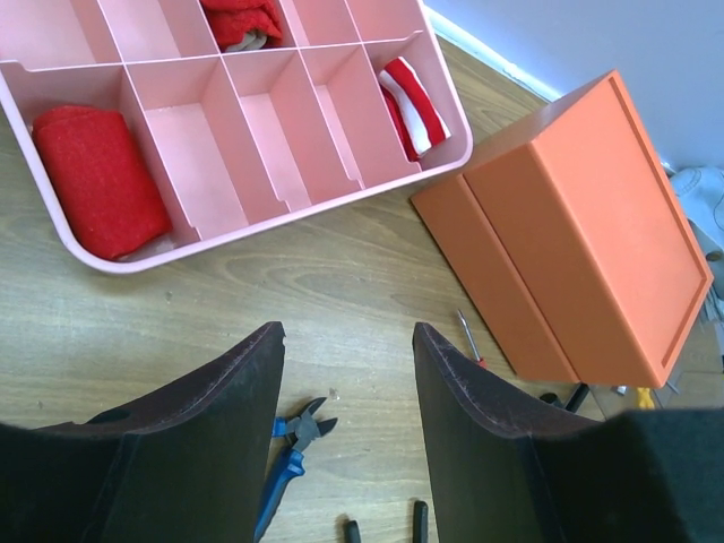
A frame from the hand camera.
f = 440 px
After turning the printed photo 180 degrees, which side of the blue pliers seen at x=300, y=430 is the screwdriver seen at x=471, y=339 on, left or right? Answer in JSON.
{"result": "left"}
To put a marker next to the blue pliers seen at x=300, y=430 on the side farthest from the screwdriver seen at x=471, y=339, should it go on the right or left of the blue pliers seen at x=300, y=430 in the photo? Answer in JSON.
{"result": "left"}
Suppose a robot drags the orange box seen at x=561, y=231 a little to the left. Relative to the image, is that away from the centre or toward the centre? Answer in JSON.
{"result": "toward the centre"}
